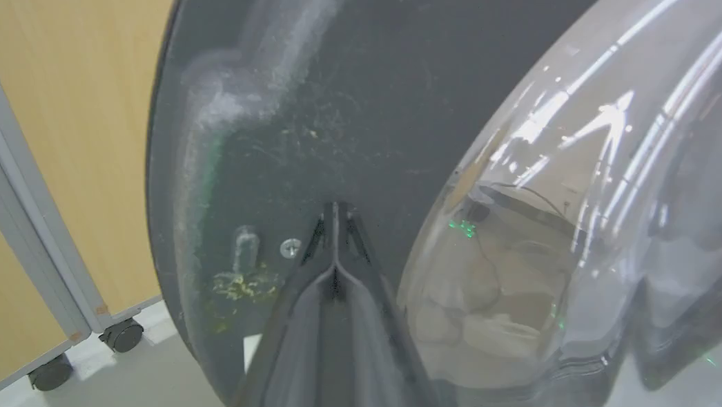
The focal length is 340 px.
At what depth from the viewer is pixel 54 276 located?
0.499 meters

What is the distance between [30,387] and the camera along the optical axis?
0.545 meters

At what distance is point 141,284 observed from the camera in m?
0.591

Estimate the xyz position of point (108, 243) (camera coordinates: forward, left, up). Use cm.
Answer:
(53.4, 42.0, -6.7)

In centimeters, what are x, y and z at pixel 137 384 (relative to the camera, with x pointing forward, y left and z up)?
(59.3, 41.1, -33.3)

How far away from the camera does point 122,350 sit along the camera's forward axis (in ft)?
2.040

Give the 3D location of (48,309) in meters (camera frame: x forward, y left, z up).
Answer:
(0.505, 0.504, -0.172)

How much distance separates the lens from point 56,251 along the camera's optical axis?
49.0 cm

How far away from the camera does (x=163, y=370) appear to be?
0.616 m

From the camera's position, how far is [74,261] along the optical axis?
51.0cm

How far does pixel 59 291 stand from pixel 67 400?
0.213 m

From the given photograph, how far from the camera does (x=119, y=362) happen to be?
622mm

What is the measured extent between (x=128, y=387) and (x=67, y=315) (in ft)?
0.566

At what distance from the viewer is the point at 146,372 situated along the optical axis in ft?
2.017
